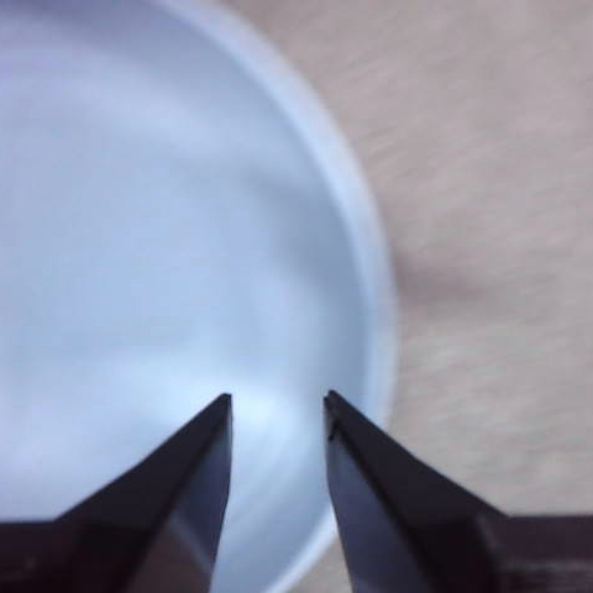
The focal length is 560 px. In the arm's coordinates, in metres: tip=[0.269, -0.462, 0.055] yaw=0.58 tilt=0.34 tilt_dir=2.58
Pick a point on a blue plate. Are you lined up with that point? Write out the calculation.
Blue plate: at (61, 246)
Where the gripper would land: (292, 386)
Offset right in the image ~ -0.069 m
Offset up in the image ~ 0.041 m
Image right, in the arm's axes = (cos(yaw), sin(yaw)) = (cos(0.58), sin(0.58)) = (0.836, 0.548)
Image up, in the arm's axes = (-sin(yaw), cos(yaw)) = (-0.548, 0.836)
Move = offset right * image right + offset up * image up = -0.069 * (0.836, 0.548) + 0.041 * (-0.548, 0.836) = (-0.080, -0.004) m
New position = tip + move = (0.269, -0.462) + (-0.080, -0.004) = (0.189, -0.466) m
Distance to move = sqrt((-0.080)**2 + (-0.004)**2) = 0.080 m
Lined up (within 0.02 m)? 0.080 >= 0.02, so no
